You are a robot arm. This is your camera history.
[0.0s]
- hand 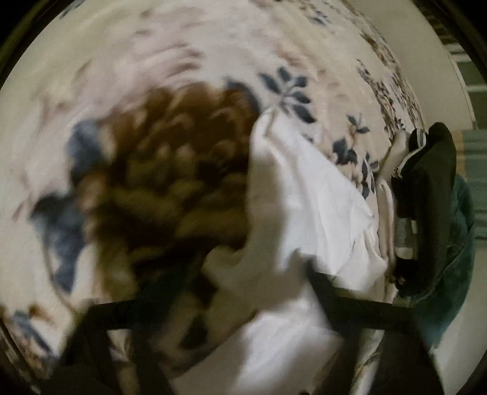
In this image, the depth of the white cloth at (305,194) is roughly 129 millimeters.
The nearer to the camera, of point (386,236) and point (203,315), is point (203,315).
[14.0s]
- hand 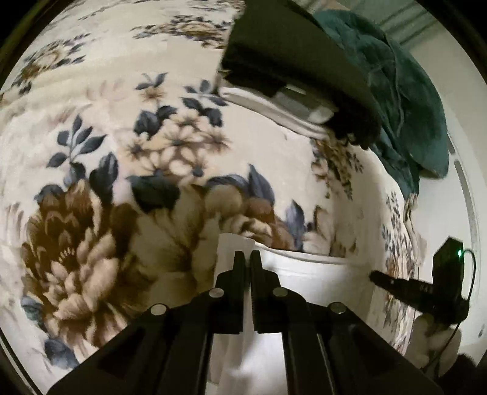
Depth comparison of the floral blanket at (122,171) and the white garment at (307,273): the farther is the white garment.
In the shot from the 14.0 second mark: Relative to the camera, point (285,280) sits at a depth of 181 millimeters.
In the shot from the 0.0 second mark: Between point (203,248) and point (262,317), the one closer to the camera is point (203,248).
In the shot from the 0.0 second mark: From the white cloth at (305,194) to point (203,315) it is 113 millimeters.
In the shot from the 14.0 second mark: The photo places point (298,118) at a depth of 258 millimeters.
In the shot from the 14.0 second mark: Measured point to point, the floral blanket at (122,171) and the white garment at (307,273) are 222 millimeters apart.
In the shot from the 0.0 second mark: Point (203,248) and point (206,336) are 72 millimeters apart.
